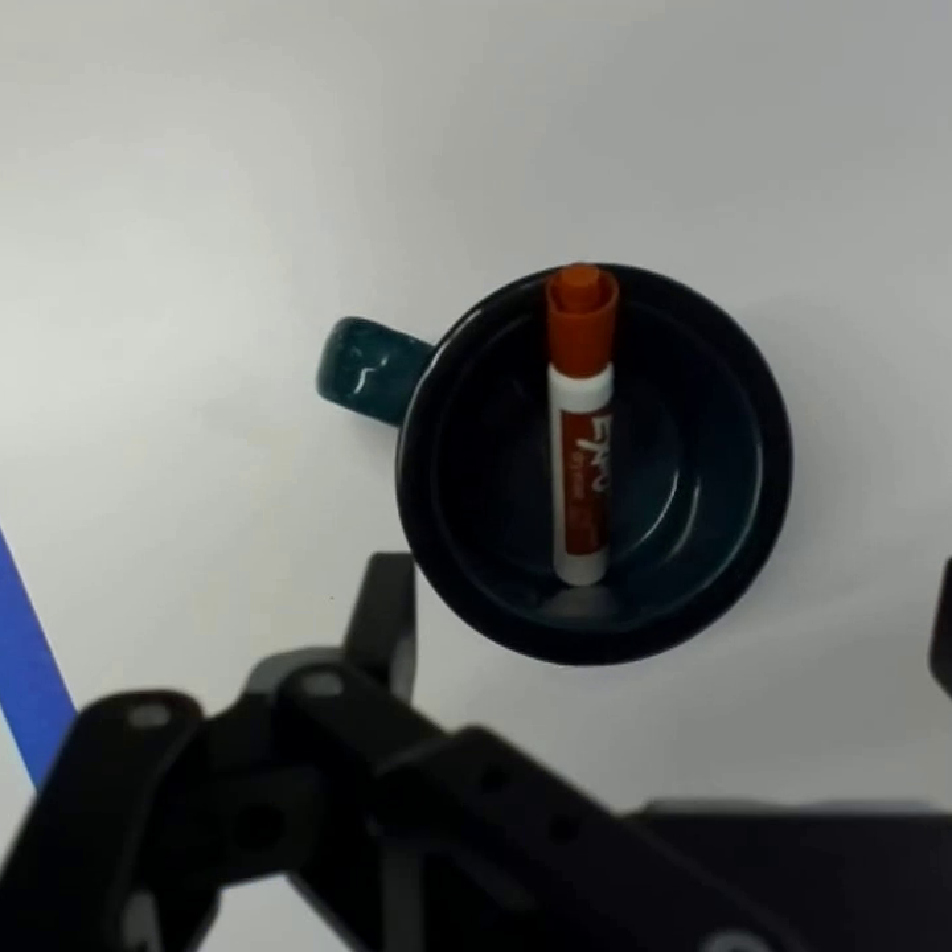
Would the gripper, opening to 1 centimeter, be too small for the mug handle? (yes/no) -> yes
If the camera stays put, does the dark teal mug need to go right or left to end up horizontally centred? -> left
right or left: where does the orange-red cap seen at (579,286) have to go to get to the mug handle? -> left
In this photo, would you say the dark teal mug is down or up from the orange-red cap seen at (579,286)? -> down
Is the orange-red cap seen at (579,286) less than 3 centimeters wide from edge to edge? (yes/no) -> yes
